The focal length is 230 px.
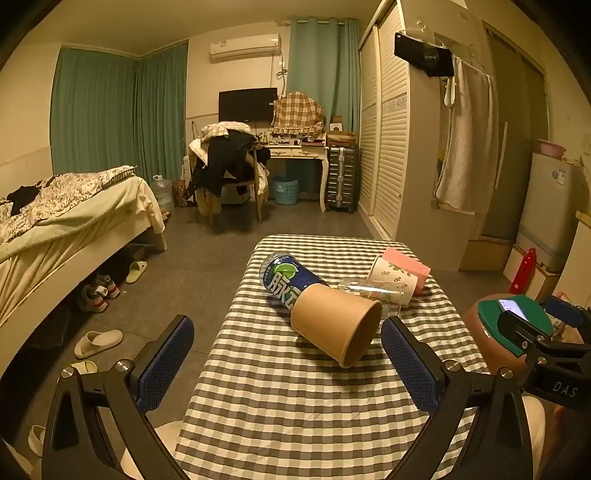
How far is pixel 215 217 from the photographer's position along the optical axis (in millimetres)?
2238

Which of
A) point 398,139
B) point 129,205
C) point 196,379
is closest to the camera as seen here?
point 196,379

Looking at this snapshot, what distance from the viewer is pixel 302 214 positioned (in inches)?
91.70

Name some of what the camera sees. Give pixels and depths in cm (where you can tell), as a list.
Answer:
- clear glass (373, 292)
- brown paper cup (336, 325): 22.8 cm
- wardrobe (399, 129): 123.0 cm
- checked table (281, 406): 20.2 cm
- blue bottle (286, 277): 32.2 cm
- bed (55, 229)

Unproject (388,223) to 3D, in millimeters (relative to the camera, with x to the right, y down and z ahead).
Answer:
(737, -210, 1527)

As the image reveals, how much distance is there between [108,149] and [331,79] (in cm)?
302.3

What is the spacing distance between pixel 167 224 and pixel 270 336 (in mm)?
2224

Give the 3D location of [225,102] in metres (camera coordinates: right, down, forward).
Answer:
(-0.763, -1.865, 2.305)

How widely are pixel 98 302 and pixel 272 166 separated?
7.669ft

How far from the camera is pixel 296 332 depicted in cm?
30.4

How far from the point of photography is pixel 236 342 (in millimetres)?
285

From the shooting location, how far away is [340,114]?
7.515 ft

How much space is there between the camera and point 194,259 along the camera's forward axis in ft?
4.928

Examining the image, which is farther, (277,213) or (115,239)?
(277,213)

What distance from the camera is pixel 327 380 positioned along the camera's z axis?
23.4 cm

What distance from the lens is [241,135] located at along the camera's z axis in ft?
5.051

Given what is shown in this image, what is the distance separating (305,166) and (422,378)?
2.672m

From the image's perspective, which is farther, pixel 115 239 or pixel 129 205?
pixel 129 205
